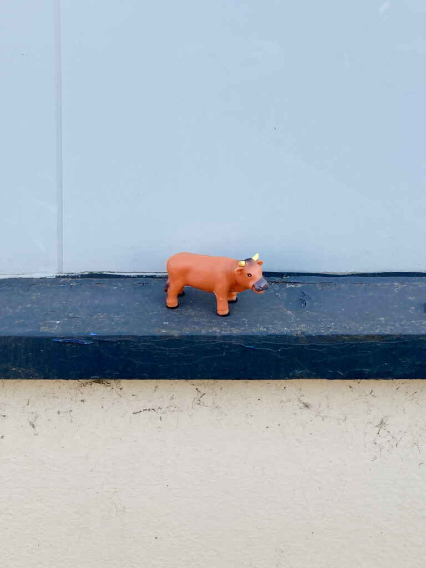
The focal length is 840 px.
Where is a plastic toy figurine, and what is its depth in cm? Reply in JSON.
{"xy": [213, 277], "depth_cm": 52.4}
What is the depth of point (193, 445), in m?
0.56
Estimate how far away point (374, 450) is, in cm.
56.0
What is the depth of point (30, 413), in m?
0.55
